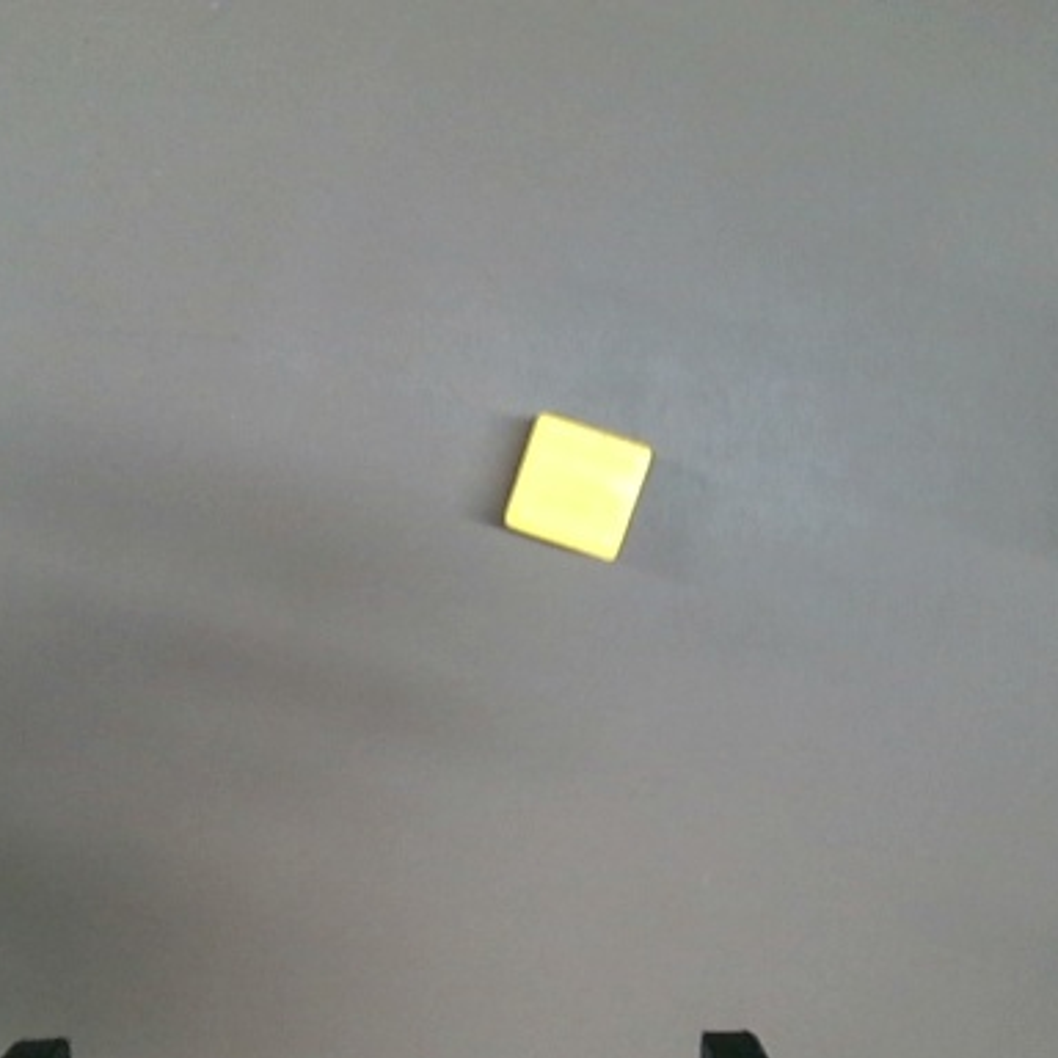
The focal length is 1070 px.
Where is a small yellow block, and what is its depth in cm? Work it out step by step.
Pixel: (574, 486)
Endpoints: (513, 465), (636, 506)
Size in the image = √((636 − 513)² + (506 − 465)²) = 130 px
True size ≈ 5.4 cm
Distance from the camera = focal length × true size ÷ size in the image = 1070 × 5.4 ÷ 130 = 44.4 cm
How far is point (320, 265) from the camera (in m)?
0.475
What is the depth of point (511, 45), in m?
0.455
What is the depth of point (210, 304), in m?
0.479
